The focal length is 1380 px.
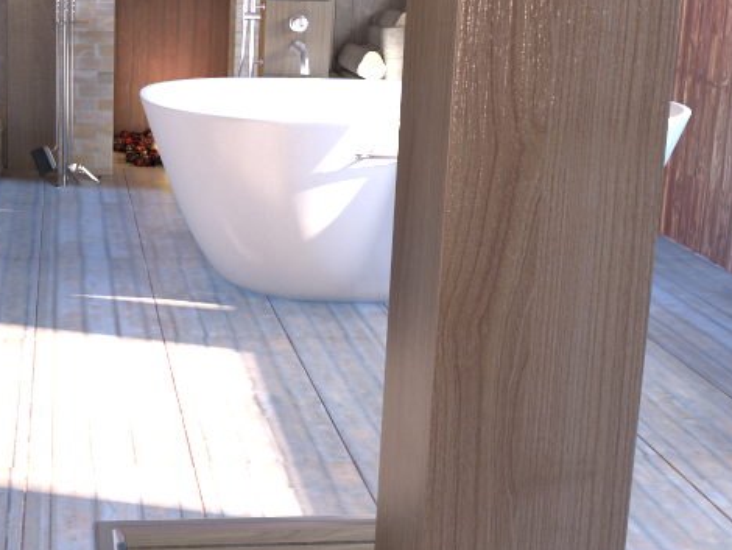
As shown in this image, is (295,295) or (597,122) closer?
(597,122)

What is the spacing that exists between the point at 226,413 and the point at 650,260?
2.13 metres

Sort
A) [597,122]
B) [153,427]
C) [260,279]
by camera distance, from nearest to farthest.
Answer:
[597,122], [153,427], [260,279]

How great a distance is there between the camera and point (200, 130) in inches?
173

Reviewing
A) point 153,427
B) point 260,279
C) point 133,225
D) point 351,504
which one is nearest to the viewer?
point 351,504

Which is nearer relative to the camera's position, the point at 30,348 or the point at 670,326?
the point at 30,348

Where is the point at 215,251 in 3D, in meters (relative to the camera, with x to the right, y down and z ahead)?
(-0.51, -0.08, 4.69)

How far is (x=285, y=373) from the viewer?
397 cm

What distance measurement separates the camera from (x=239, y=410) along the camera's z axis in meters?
3.65

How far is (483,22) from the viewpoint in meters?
1.54

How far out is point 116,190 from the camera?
6359 millimetres

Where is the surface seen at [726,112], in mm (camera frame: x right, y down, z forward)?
(1405, -637, 5519)

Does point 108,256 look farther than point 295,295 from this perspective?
Yes

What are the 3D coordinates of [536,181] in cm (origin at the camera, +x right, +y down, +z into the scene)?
(19, -11, 160)

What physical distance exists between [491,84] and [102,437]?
211cm

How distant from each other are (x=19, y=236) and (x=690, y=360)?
8.61 feet

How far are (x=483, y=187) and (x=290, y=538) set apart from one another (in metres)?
1.50

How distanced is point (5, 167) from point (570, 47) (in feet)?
18.4

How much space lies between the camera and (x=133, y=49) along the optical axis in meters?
7.96

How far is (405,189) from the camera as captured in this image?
1774 mm

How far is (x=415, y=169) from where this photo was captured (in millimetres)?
1725

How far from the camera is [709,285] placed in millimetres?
5241

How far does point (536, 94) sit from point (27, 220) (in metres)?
4.40
